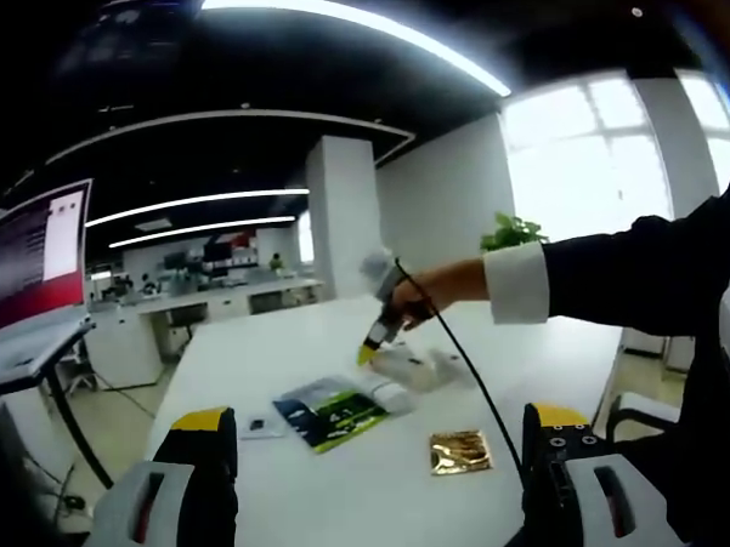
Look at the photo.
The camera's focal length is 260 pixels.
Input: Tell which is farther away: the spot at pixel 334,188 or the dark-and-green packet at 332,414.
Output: Of the spot at pixel 334,188 and the dark-and-green packet at 332,414, the more remote from the camera is the spot at pixel 334,188.
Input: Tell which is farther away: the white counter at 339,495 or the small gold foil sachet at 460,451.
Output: Of the white counter at 339,495 and the small gold foil sachet at 460,451, the more remote from the camera is the small gold foil sachet.
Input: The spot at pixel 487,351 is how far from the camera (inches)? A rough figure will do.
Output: In camera coordinates, the spot at pixel 487,351 has a depth of 18 inches.
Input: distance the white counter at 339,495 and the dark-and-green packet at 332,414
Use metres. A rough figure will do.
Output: A straight line from the white counter at 339,495 to the dark-and-green packet at 332,414 would be 0.14 metres long.
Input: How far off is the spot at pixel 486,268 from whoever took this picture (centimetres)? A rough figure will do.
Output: Relative to the camera, the spot at pixel 486,268 sits at a depth of 31 centimetres.
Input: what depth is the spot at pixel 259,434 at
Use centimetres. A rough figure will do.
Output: The spot at pixel 259,434 sits 26 centimetres from the camera.
